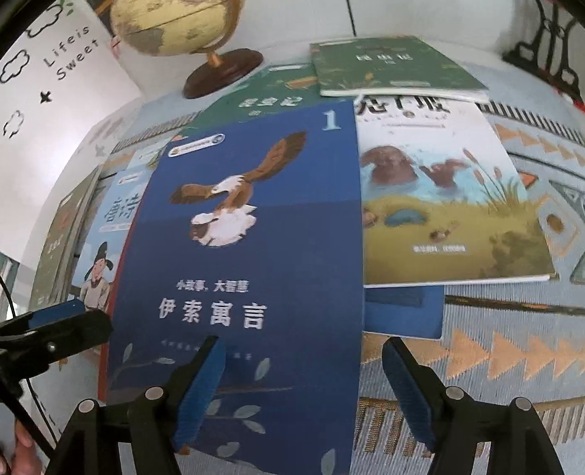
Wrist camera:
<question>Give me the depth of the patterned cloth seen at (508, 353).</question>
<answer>9.4 cm</answer>
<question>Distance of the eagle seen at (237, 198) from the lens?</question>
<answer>15.6 cm</answer>
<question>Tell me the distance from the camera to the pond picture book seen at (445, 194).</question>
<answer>14.0 cm</answer>
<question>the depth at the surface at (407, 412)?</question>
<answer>6.9 cm</answer>
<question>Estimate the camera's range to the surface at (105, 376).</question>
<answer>12.8 cm</answer>
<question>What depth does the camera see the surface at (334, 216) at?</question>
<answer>13.3 cm</answer>
